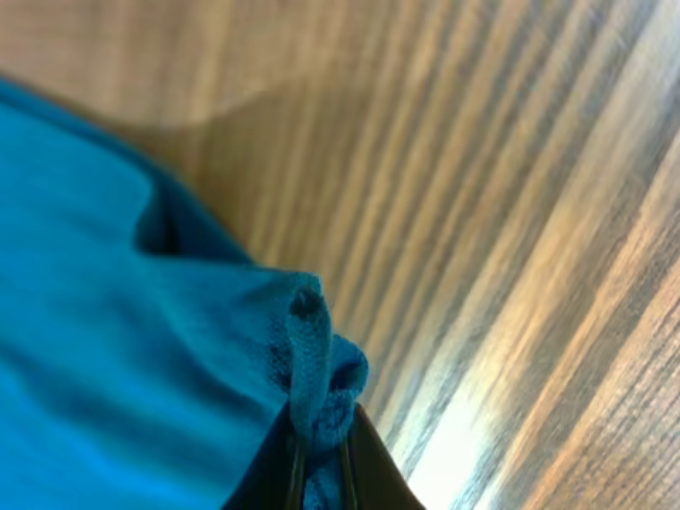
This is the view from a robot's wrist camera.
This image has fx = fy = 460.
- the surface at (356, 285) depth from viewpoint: 14.5 cm
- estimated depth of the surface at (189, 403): 16.9 cm
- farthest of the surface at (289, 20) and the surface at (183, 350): the surface at (183, 350)
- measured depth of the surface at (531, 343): 13.8 cm
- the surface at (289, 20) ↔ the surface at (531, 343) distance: 11.6 cm
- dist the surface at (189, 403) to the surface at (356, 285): 8.0 cm
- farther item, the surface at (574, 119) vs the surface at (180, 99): the surface at (180, 99)
